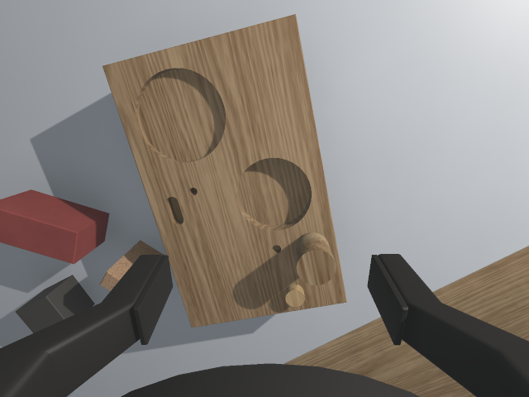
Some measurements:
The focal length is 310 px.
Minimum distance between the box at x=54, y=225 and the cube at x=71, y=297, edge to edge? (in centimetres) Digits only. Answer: 4
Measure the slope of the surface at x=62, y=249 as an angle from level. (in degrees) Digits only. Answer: 0
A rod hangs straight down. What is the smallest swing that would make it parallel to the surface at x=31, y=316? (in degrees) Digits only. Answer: 90
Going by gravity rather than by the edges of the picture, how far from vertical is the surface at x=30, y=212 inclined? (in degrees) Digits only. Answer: 0
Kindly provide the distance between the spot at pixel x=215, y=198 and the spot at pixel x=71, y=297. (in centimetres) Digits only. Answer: 17
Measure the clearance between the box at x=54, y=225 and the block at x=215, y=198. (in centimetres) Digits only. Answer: 6
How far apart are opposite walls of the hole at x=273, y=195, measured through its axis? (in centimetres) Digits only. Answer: 5
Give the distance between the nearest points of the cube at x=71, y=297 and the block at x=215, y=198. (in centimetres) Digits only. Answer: 11
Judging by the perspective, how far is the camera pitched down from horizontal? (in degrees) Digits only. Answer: 74
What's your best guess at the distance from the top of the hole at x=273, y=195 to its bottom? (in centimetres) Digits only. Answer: 1
